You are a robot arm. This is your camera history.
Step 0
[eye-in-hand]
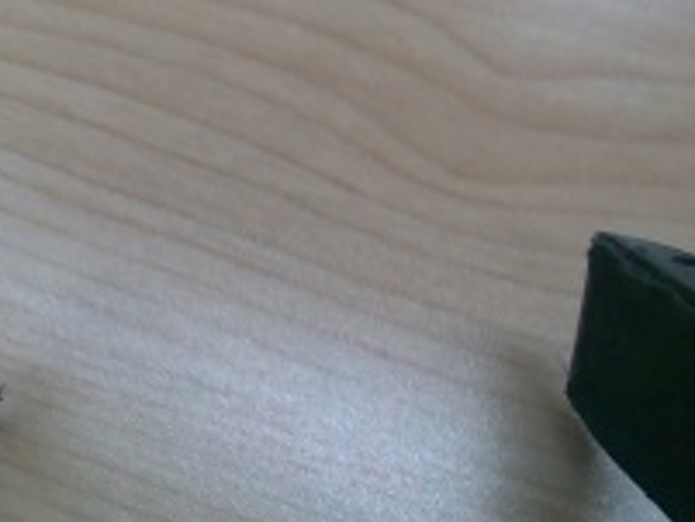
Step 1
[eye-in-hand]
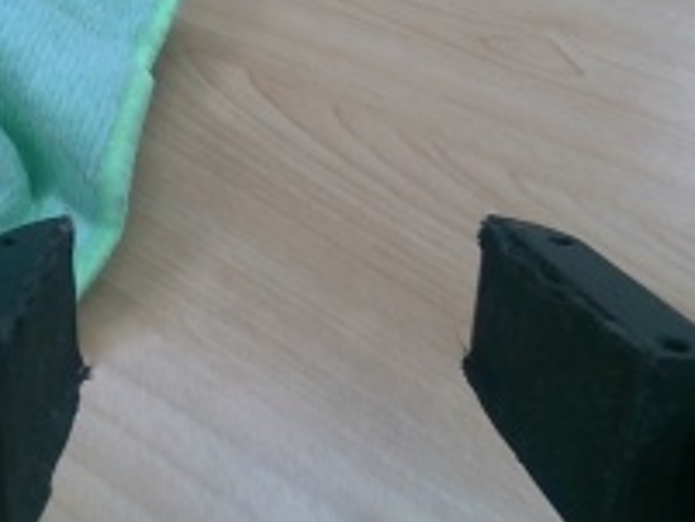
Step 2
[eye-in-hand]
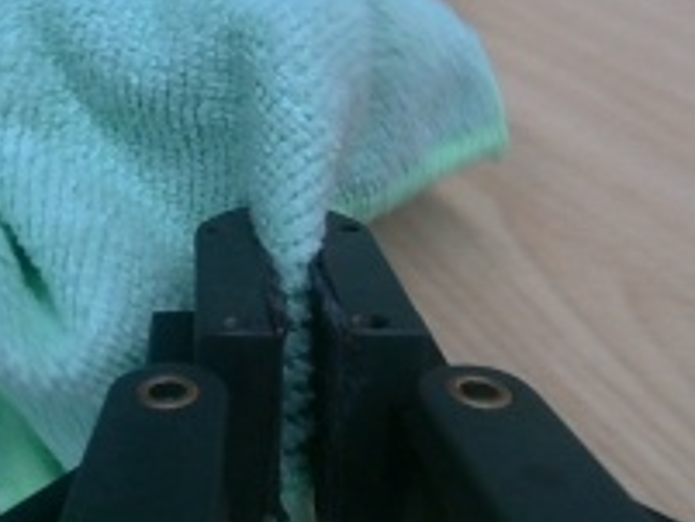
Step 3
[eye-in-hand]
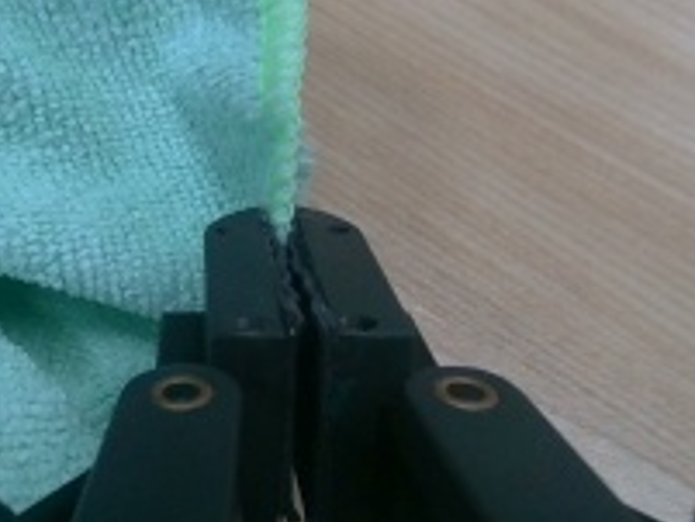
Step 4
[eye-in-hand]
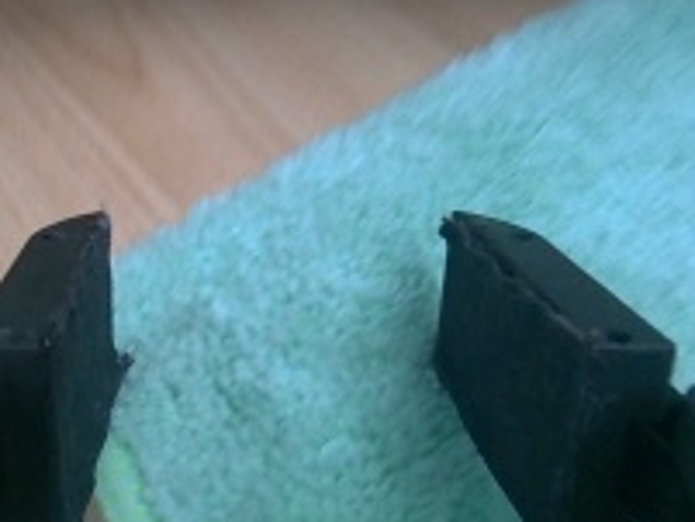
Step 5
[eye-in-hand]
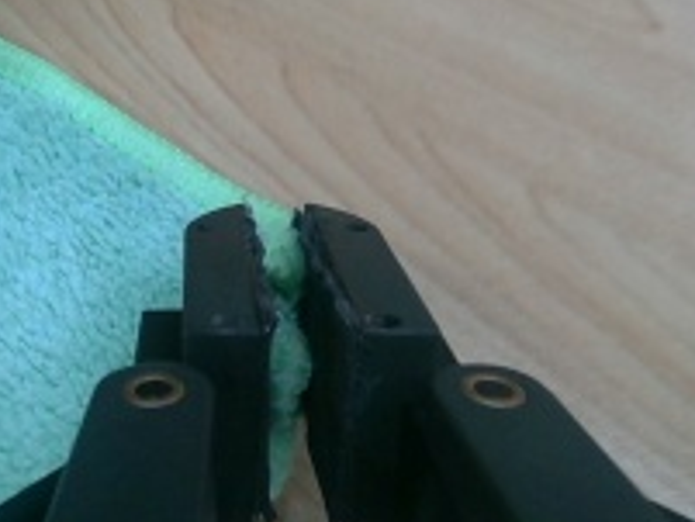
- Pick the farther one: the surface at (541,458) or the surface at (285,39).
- The surface at (285,39).
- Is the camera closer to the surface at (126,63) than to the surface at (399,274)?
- No.
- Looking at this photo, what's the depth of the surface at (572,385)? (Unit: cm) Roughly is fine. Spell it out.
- Twelve centimetres.
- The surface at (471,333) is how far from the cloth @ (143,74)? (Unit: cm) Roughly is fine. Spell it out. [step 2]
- Nine centimetres.
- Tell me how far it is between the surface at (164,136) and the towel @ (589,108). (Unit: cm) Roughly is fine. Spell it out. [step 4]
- Eight centimetres.
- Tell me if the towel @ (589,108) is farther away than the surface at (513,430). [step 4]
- Yes.
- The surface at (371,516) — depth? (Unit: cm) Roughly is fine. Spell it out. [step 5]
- Eight centimetres.
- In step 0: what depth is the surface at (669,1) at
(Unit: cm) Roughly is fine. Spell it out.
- Sixteen centimetres.
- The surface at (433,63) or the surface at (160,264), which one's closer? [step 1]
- The surface at (160,264).
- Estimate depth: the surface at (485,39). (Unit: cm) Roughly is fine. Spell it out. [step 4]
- Sixteen centimetres.
